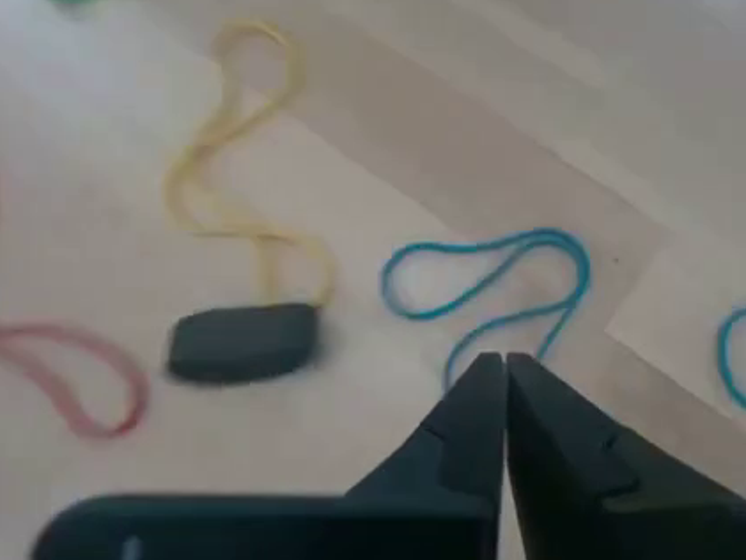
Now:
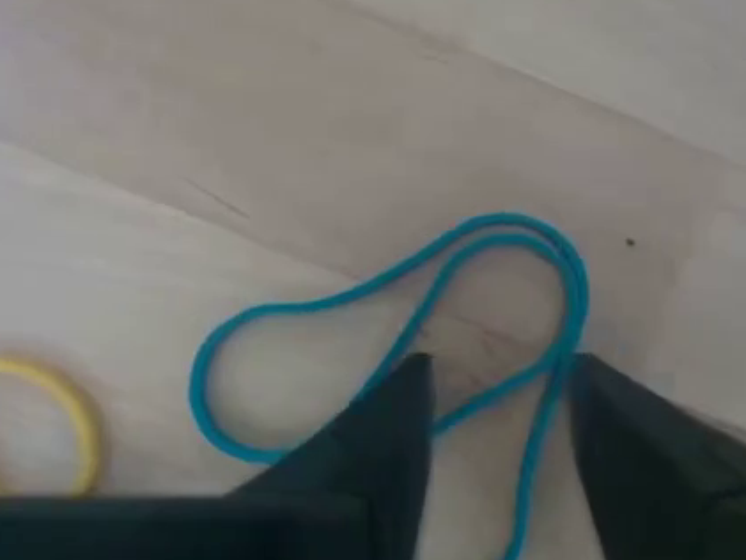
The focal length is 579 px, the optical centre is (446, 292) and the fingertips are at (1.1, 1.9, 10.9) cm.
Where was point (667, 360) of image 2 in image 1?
[624, 321]
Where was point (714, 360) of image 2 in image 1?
[649, 328]
